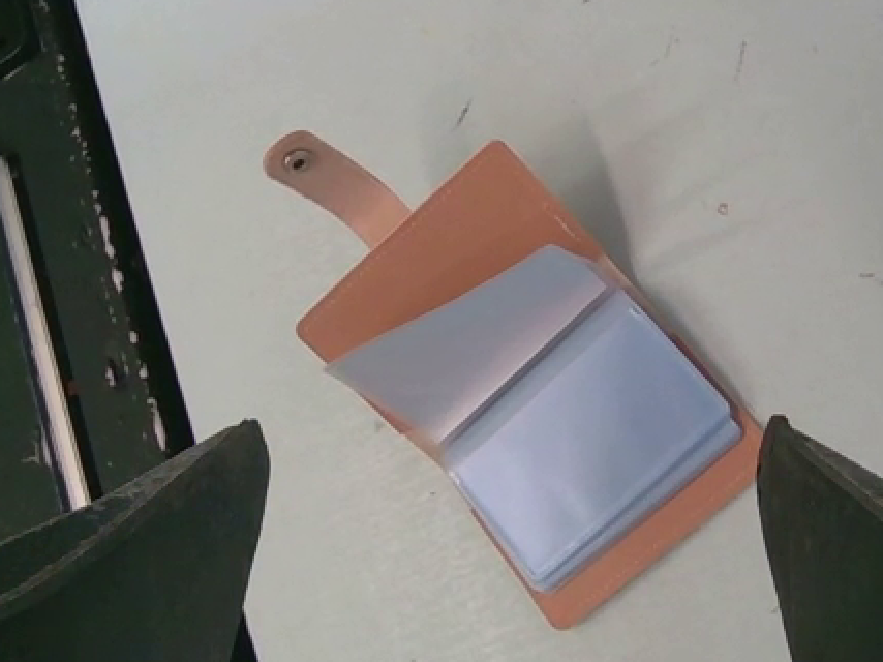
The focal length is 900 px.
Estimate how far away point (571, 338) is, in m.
0.335
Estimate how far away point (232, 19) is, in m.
0.420
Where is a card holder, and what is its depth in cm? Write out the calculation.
Pixel: (482, 329)
Edges: (313, 135), (674, 545)
Apparent span = √((674 - 313)² + (545 - 135)²) = 546 px
Actual span ≈ 19.3 cm
Distance from the camera = focal length × actual span / apparent span = 900 × 19.3 / 546 = 31.8 cm
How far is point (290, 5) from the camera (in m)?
0.410
